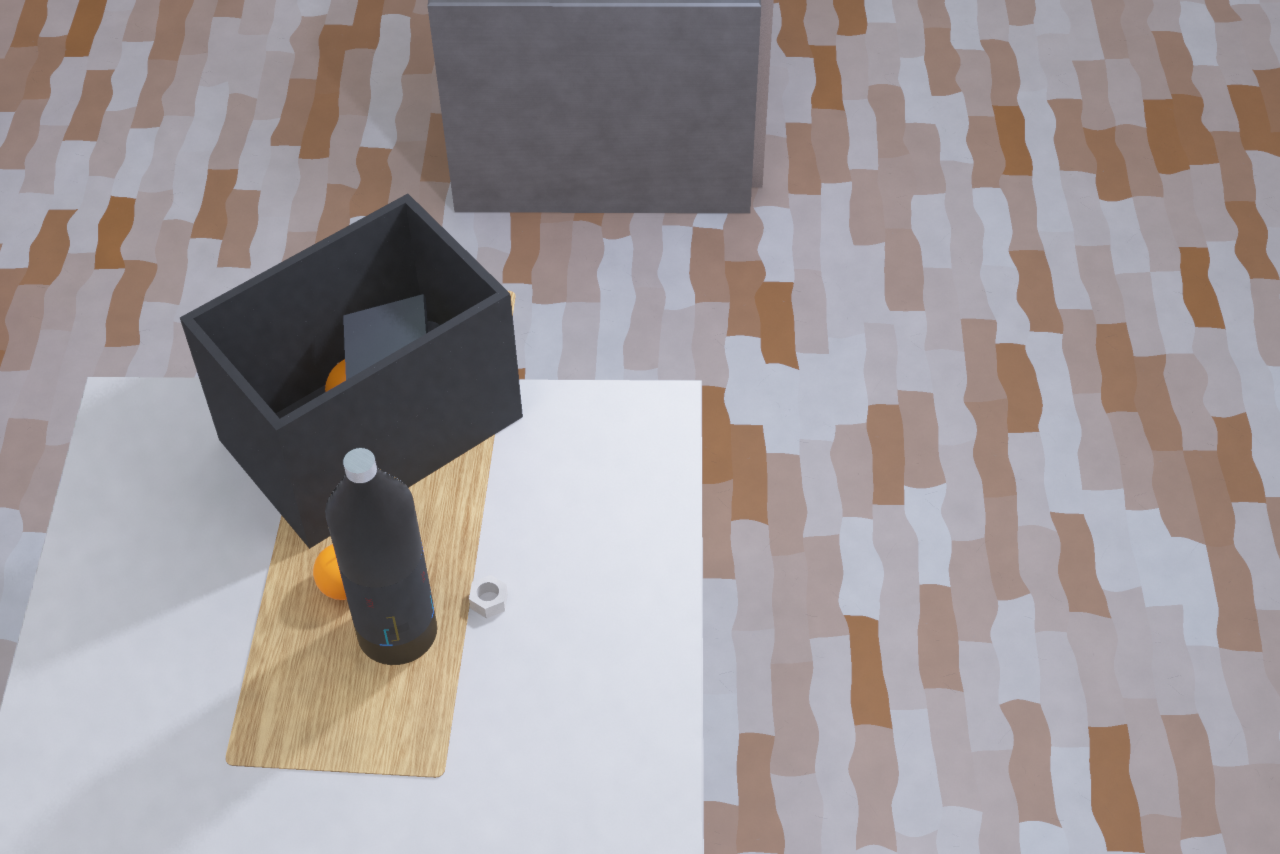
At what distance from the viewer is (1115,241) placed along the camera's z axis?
10.869 feet

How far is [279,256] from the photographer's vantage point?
3.313 metres

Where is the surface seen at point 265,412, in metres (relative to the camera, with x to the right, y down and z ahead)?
(-0.390, -0.015, 1.883)

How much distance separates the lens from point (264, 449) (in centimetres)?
196.2

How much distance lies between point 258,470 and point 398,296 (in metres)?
0.279

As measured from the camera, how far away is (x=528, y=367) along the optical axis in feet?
10.318

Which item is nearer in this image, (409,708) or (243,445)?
(409,708)

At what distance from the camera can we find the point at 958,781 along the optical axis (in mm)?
2653

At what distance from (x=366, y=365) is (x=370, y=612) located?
320 millimetres

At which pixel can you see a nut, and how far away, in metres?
(486, 587), 1.999 metres

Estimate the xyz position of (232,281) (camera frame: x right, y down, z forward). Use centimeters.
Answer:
(-74.0, -26.4, 327.6)

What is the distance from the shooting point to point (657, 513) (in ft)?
6.791

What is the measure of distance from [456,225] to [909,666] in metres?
1.209

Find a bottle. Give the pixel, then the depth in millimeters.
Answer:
[381, 561], 1791 millimeters

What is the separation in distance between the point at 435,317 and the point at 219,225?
1312mm

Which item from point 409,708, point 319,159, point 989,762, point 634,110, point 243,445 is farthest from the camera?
point 319,159

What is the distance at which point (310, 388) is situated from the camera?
2.171 meters

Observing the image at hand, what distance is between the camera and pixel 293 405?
7.104ft

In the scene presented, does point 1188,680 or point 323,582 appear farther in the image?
point 1188,680
